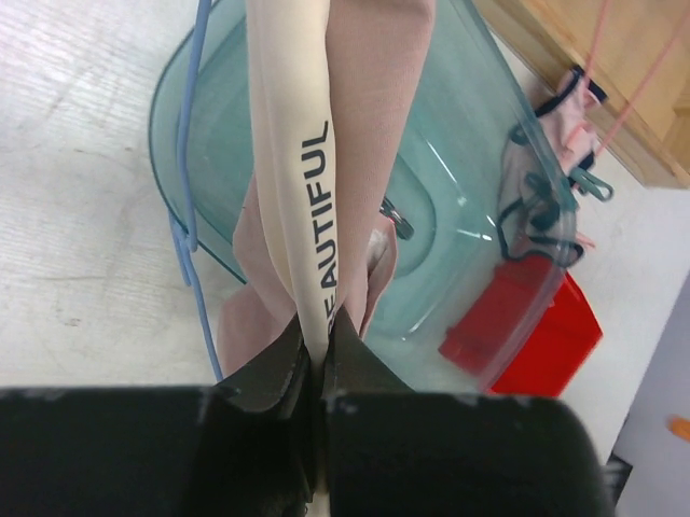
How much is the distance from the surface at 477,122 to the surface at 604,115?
~134 mm.

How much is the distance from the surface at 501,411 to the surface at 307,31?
~75 mm.

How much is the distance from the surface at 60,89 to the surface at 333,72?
~251 mm.

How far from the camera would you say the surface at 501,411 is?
~33 mm.

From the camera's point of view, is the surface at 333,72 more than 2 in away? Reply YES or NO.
YES.

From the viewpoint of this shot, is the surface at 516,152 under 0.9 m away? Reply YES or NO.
YES.

